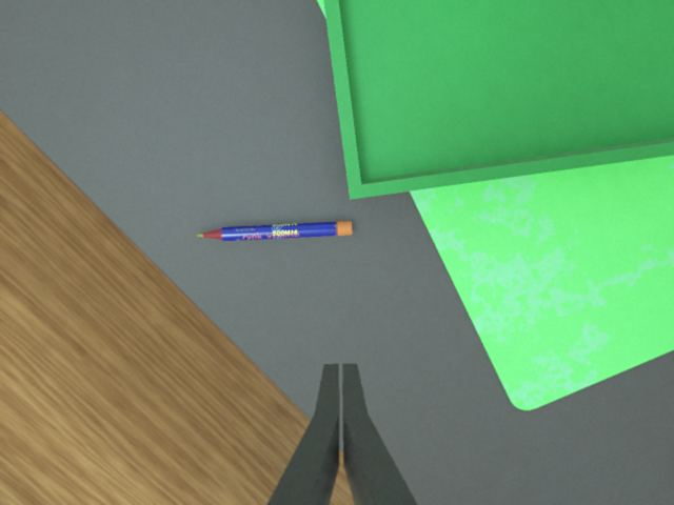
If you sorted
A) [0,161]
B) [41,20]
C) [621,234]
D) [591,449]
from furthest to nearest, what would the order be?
[0,161]
[591,449]
[621,234]
[41,20]

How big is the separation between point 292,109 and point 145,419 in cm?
36.6

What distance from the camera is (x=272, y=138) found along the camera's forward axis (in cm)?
31.0

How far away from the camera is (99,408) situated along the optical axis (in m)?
0.477

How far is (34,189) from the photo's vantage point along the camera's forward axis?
611mm

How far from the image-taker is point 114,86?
300 mm

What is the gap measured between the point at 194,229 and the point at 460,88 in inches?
7.12

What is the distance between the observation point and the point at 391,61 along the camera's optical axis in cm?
29.3

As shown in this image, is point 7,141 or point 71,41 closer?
point 71,41

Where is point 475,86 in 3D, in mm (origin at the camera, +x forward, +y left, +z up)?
(297, -79, 94)

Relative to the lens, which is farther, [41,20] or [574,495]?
[574,495]

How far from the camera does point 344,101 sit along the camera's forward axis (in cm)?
28.7

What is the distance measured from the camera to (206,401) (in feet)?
2.034

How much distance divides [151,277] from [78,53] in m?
0.441

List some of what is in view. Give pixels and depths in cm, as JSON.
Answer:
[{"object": "pen", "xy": [280, 230], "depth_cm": 31.9}]

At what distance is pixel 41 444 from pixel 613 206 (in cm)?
44.6

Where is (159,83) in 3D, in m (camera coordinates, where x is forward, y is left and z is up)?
(0.299, 0.102, 0.097)

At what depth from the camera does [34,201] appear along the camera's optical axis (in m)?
0.597
